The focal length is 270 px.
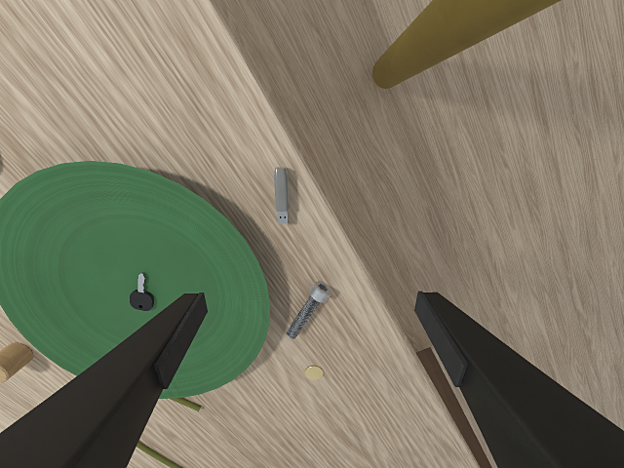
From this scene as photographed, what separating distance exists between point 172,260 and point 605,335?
5.660ft

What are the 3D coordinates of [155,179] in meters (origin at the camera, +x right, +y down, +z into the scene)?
(-0.118, -0.041, 0.203)

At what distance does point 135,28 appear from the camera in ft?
0.609

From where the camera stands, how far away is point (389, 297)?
3.641 ft

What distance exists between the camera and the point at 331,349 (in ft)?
0.954

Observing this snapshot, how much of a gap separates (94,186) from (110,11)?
12.3 centimetres

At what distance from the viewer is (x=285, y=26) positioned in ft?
2.529

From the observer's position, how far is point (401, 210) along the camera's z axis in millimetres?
968

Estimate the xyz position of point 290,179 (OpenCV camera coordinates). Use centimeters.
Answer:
(-1.8, -4.5, 22.3)

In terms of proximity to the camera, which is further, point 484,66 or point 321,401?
point 484,66

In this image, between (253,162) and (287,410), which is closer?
(253,162)

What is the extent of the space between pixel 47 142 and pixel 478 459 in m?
1.193

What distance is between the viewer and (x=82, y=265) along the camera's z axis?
0.252m

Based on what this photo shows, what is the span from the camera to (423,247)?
3.351 ft

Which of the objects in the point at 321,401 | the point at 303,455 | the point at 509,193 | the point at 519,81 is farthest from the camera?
the point at 509,193

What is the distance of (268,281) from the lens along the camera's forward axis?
26.0cm

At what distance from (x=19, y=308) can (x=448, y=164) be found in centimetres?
102.9
